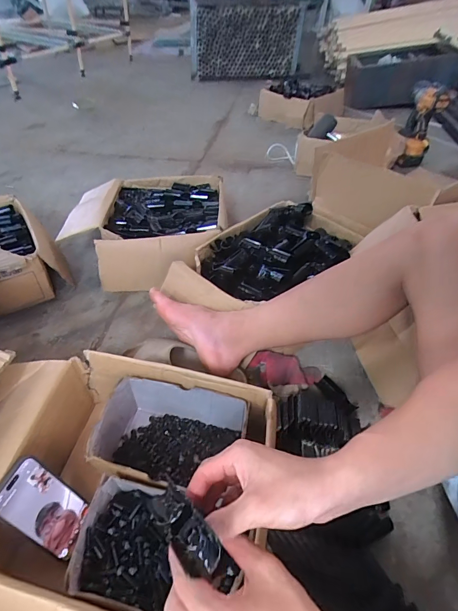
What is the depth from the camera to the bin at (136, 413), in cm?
54.0
